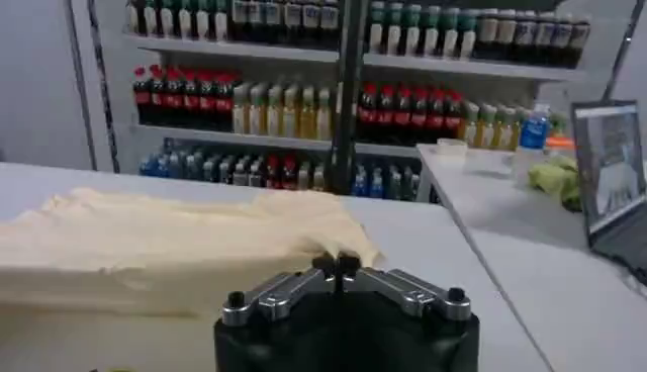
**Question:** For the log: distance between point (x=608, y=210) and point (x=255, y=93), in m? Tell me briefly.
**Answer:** It comes to 1.23 meters.

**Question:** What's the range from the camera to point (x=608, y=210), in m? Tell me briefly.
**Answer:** It's 0.62 meters away.

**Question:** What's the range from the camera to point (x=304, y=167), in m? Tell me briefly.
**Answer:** Approximately 1.56 meters.

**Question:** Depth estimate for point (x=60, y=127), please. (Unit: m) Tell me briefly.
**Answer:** It's roughly 2.13 meters from the lens.

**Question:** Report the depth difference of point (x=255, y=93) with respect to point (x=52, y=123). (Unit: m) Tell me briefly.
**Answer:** Close to -0.73 meters.

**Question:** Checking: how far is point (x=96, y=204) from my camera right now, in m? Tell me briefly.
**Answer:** 0.59 meters, roughly.

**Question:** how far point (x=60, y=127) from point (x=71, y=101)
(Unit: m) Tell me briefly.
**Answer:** Approximately 0.20 meters.

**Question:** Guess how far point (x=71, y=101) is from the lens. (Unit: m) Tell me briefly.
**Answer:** 2.08 meters or so.

